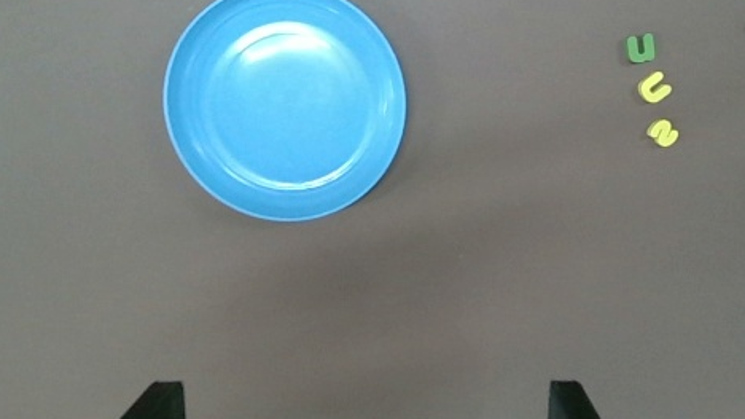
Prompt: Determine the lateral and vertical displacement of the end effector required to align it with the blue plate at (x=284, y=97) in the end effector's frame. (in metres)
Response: left: 0.095 metres, up: 0.084 metres

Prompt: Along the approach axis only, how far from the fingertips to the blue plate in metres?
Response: 0.368 metres

